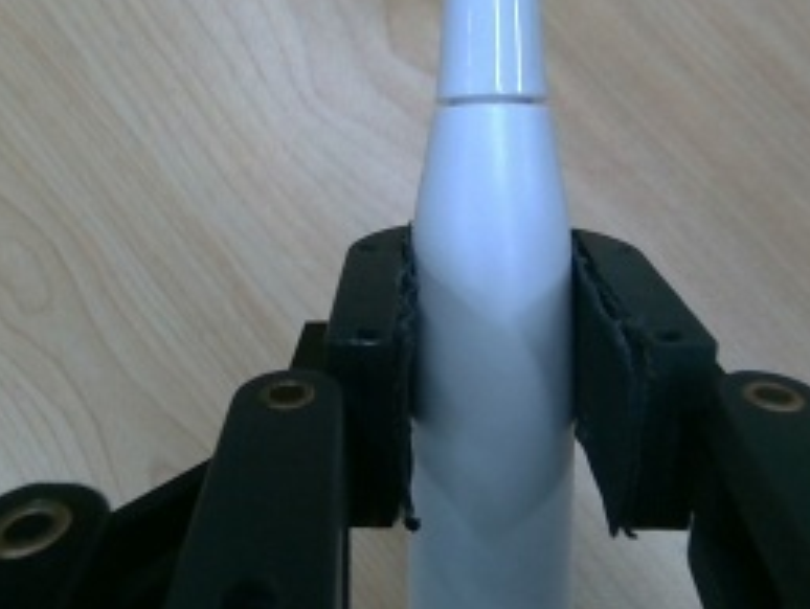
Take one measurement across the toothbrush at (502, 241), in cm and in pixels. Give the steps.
True span ≈ 2.1 cm
Endpoints: (412, 241), (569, 241)
Apparent span = 569 − 412 = 157 px
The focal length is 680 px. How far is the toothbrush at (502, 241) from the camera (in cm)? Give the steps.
Distance from the camera = focal length × true span ÷ apparent span = 680 × 2.1 ÷ 157 = 9.1 cm
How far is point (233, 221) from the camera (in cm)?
18.5
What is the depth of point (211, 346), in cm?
17.7
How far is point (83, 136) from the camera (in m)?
0.194
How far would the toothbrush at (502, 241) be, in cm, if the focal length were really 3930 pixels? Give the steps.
Distance from the camera = focal length × true span ÷ apparent span = 3930 × 2.1 ÷ 157 = 52.6 cm
